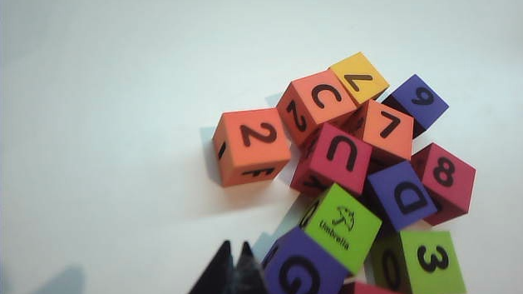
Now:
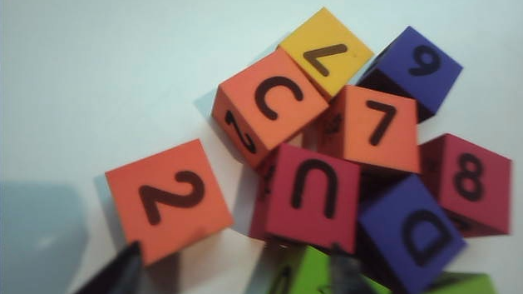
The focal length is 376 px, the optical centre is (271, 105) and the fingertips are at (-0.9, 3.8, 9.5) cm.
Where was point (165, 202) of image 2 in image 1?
[254, 136]
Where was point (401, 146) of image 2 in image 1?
[400, 141]
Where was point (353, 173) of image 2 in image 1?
[367, 150]
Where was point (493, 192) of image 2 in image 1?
[459, 185]
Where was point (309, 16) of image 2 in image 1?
[350, 55]
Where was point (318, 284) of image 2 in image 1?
[338, 205]
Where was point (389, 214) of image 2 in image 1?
[388, 179]
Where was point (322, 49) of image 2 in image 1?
[356, 75]
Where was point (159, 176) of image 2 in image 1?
[252, 122]
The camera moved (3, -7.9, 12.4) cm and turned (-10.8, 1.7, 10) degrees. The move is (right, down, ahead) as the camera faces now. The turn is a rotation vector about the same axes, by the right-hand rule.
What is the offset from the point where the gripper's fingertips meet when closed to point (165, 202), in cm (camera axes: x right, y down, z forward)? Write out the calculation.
In image 1: (254, 136)
Lens distortion: small
Without the rotation = (254, 136) rotated by (10.8, -1.7, -10) degrees = (242, 69)
Disparity in y = 69 - 202 = -133 px
Pixels from centre = 69 - 105 = -36 px
Depth = (focal length · move down - pixels from centre · move ahead) / disparity = (376 · (-7.9) - (-36) · 12.4) / (-133) = (-2970.4 - (-446.4)) / (-133) = -2524 / (-133) = 19.0 cm
Right of the camera = (x - centre x) · depth / focal length = (165 - 271) · 19.0 / 376 = -5.4 cm
Down from the camera = (y - centre y) · depth / focal length = (202 - 105) · 19.0 / 376 = 4.9 cm
Offset = (right, down, depth) - fingertips = (-5.4, 4.9, 19.0) - (-0.9, 3.8, 9.5) = (-4.5, 1.1, 9.5) cm
Would the fingertips close on that exact spot? no
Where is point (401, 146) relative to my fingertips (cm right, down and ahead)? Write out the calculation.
In image 1: (400, 141)
Lens distortion: small
Without the rotation = (400, 141) rotated by (10.8, -1.7, -10) degrees = (386, 48)
Disparity in y = 48 - 146 = -98 px
Pixels from centre = 48 - 105 = -57 px
Depth = (focal length · move down - pixels from centre · move ahead) / disparity = (376 · (-7.9) - (-57) · 12.4) / (-98) = (-2970.4 - (-706.8)) / (-98) = -2263.6 / (-98) = 23.1 cm
Right of the camera = (x - centre x) · depth / focal length = (401 - 271) · 23.1 / 376 = 8.0 cm
Down from the camera = (y - centre y) · depth / focal length = (146 - 105) · 23.1 / 376 = 2.5 cm
Offset = (right, down, depth) - fingertips = (8.0, 2.5, 23.1) - (-0.9, 3.8, 9.5) = (8.9, -1.3, 13.6) cm
Would the fingertips close on that exact spot? no
